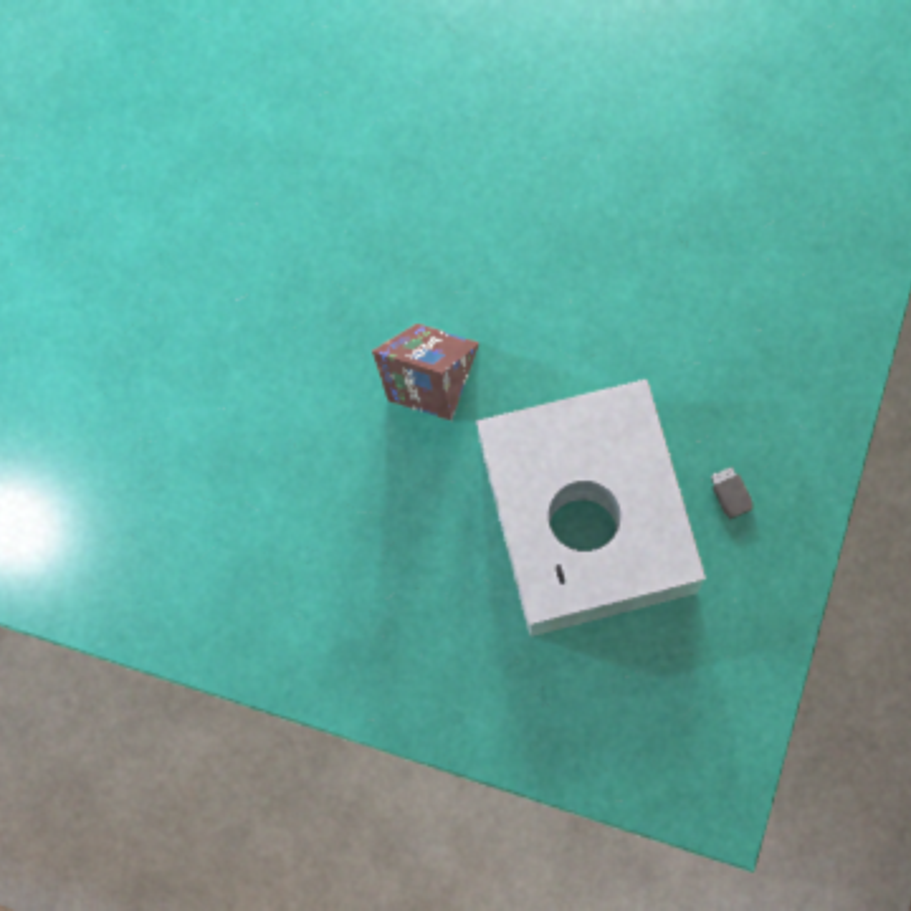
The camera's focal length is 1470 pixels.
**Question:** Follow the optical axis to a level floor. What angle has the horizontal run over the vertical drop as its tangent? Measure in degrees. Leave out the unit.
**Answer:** 16

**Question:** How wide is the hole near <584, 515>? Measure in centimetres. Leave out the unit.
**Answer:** 5.4

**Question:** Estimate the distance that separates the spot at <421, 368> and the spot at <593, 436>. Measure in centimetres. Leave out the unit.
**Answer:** 14.1

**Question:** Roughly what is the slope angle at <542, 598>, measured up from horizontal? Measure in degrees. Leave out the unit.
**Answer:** 0

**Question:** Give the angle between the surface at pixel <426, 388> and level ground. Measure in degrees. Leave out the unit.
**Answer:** 90

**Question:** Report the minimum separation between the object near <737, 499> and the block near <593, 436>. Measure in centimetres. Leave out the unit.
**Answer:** 3.4

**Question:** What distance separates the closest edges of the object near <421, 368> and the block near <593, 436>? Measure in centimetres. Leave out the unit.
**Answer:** 2.9

